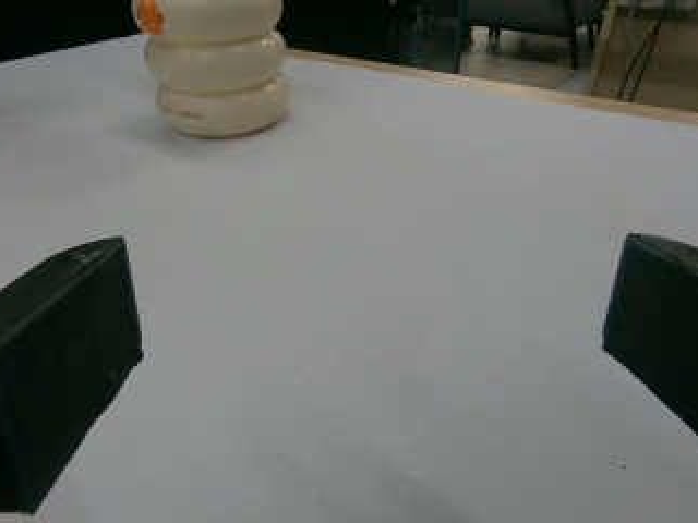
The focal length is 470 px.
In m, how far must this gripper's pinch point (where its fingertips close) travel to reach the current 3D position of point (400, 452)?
0.061

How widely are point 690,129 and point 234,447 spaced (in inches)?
15.09

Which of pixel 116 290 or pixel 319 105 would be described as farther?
pixel 319 105

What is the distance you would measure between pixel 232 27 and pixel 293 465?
0.280m

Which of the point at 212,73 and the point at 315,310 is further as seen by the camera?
the point at 212,73

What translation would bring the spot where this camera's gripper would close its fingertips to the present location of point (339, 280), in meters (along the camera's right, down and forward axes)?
(-0.010, 0.000, 0.103)

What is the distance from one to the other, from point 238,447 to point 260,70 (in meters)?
0.271

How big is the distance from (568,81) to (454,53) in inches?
45.03

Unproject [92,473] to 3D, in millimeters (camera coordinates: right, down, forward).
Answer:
(-78, 65, 141)

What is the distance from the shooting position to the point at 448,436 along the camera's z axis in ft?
0.493

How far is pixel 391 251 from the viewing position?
0.765ft

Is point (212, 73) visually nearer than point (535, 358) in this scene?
No

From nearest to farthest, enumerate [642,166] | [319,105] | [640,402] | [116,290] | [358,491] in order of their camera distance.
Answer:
[116,290]
[358,491]
[640,402]
[642,166]
[319,105]

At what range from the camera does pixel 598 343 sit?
7.15 inches

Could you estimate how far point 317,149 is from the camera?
33.7 centimetres

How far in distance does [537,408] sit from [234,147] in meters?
0.269

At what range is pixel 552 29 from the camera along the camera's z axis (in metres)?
3.032

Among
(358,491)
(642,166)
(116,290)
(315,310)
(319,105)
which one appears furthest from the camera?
(319,105)

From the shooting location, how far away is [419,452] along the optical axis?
0.146 meters

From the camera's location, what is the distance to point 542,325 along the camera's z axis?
0.622 ft

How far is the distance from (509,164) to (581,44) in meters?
3.690

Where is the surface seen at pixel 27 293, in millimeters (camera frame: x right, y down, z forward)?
(-45, 4, 64)

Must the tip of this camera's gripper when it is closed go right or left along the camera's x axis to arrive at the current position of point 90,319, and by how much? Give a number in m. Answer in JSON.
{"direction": "left", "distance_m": 0.045}

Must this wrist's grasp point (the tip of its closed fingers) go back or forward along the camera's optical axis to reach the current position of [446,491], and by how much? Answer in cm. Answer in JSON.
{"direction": "forward", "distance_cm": 2.3}

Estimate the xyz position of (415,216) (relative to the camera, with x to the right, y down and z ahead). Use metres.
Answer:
(0.036, -0.024, 0.259)

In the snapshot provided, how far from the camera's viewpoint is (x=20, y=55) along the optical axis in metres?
0.727

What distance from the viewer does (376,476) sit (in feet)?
0.460
